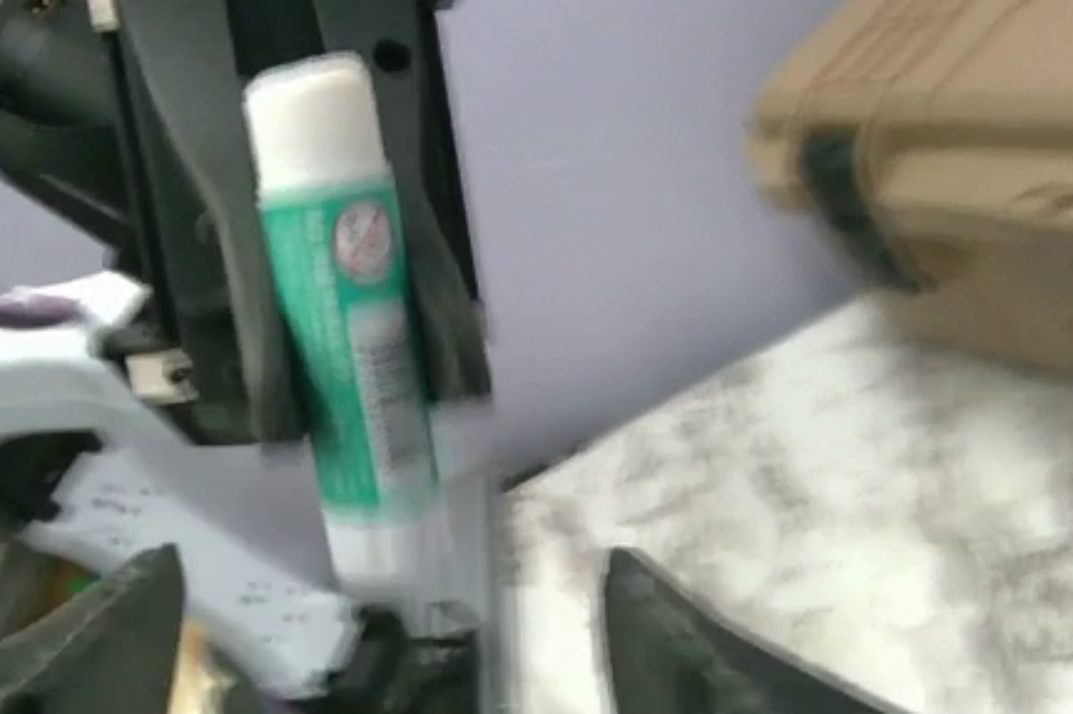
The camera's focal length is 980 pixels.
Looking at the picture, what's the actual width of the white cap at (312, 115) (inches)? Somewhere near 0.7in.
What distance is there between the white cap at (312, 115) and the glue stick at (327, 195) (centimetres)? It's about 1.1cm.
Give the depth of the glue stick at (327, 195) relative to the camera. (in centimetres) Close to 13.2cm.
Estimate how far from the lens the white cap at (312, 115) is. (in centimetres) Somewhere near 13.0cm.
